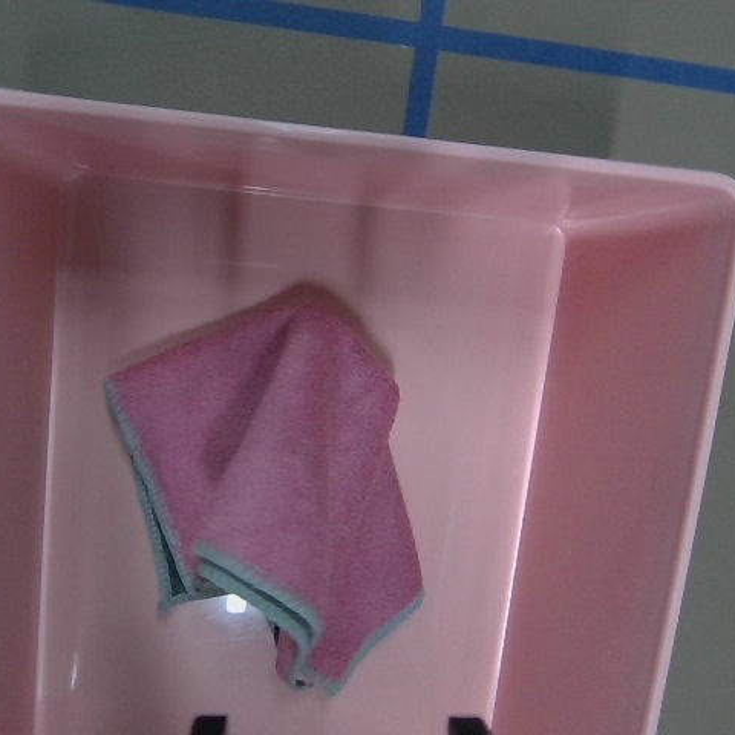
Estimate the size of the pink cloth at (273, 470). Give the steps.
Real size ~ 17.4 cm
Edges: (233, 319), (331, 689)
Size in pixels = sqrt((331 - 233)**2 + (689 - 319)**2) = 383 px
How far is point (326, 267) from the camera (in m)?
0.313
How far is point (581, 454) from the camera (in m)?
0.297
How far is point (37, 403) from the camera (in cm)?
29.7
